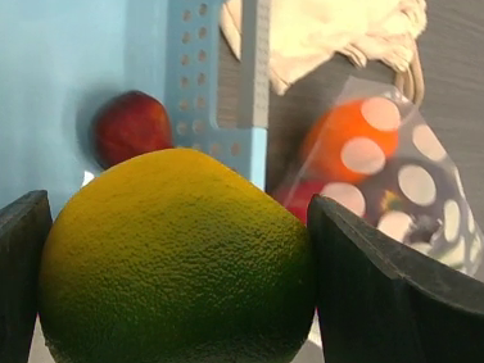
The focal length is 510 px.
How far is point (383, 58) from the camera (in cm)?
48.5
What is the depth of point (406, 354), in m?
0.08
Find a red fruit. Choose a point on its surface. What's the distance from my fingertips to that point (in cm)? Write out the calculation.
Where the fingertips would meet: pixel (174, 205), depth ≈ 14.9 cm
Red fruit: pixel (132, 126), depth ≈ 27.8 cm
Ahead = object depth - fingertip depth = 27.8 - 14.9 = 12.9 cm
Right of the fingertips ≈ -2.5 cm
Down from the fingertips ≈ -2.9 cm
Straight-line distance = √(ahead² + right² + down²) = √(12.9² + (-2.5)² + (-2.9)²) = 13.5 cm
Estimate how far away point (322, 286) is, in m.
0.13
